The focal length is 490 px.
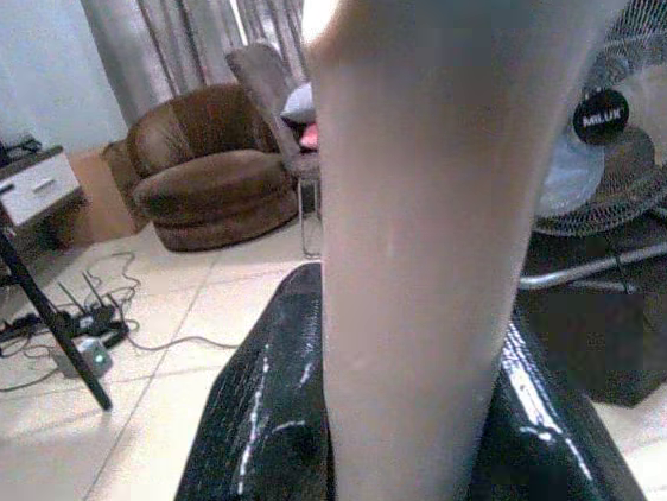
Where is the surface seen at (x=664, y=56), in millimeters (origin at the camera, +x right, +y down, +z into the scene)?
(554, -326, 783)

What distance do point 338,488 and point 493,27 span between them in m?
0.06

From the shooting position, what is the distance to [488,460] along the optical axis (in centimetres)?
6.6

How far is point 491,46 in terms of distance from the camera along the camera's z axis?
1.89 inches

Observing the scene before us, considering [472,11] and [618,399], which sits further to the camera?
[618,399]

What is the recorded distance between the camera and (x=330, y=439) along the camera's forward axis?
0.203ft

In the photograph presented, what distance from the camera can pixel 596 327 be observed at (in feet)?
2.97

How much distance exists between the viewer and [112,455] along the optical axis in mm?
1172

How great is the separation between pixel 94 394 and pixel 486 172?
1456 millimetres

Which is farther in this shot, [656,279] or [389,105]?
[656,279]

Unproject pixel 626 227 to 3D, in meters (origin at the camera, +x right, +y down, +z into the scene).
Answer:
(0.591, -0.047, 0.957)

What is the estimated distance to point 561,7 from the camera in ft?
0.16

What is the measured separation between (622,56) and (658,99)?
100 millimetres

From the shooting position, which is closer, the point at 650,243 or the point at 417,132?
the point at 417,132

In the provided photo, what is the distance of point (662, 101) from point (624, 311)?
375 mm

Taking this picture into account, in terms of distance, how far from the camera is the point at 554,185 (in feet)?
2.84

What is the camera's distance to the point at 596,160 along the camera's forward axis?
83.5cm

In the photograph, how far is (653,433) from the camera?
913mm

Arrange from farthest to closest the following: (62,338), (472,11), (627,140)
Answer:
(62,338) → (627,140) → (472,11)

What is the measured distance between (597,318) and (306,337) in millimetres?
976

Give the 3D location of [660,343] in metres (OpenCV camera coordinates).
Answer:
(0.647, 0.185, 0.942)

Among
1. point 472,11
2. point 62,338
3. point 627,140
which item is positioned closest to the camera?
point 472,11

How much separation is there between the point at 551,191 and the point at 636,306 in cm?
25.6
